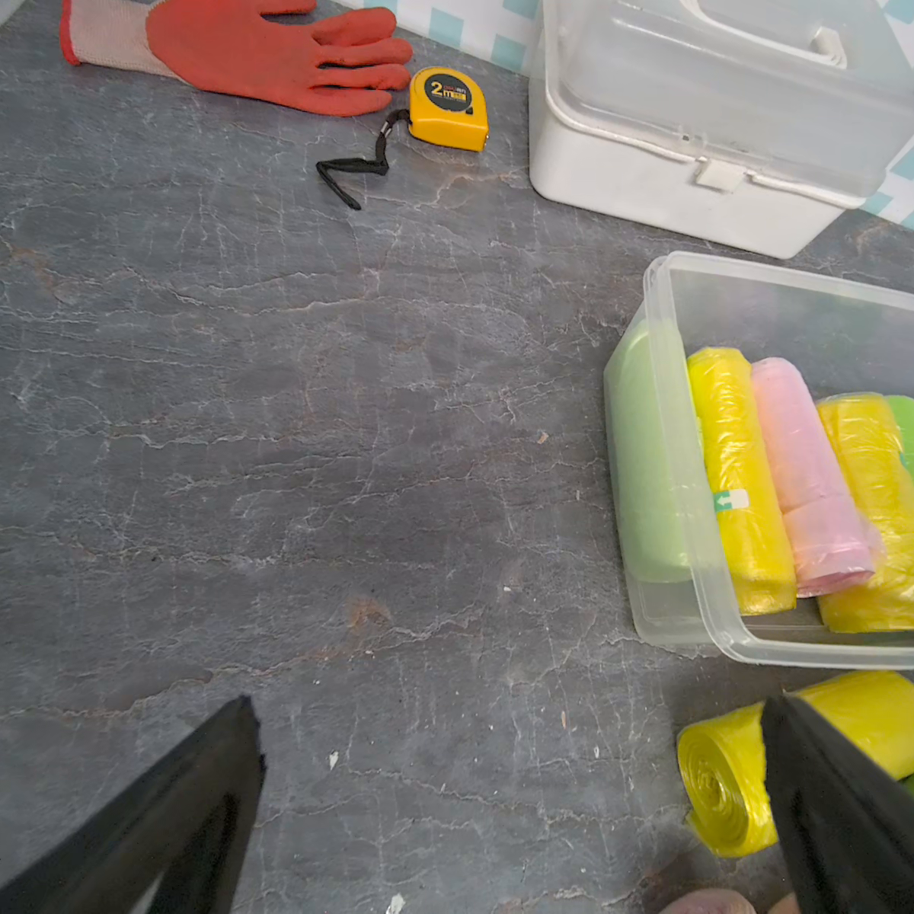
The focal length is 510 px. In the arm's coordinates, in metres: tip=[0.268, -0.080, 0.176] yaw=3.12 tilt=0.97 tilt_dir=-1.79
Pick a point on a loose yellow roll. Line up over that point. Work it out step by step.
Loose yellow roll: at (720, 783)
Going straight down, the gripper lands at: (409, 725)
Error right in the picture ≈ 0.139 m
Error up in the picture ≈ -0.023 m
Picture right, in the arm's axes = (cos(yaw), sin(yaw)) = (cos(3.12), sin(3.12)) = (-1.000, 0.022)
Picture up, in the arm's axes = (-sin(yaw), cos(yaw)) = (-0.022, -1.000)
Move = error right * picture right + error up * picture up = 0.139 * (-1.000, 0.022) + (-0.023) * (-0.022, -1.000) = (-0.138, 0.026) m
New position = tip + move = (0.268, -0.080) + (-0.138, 0.026) = (0.130, -0.054) m
Distance to move = sqrt((-0.138)^2 + 0.026^2) = 0.140 m
Lined up before the move (within 0.02 m)? 0.140 >= 0.02, so no
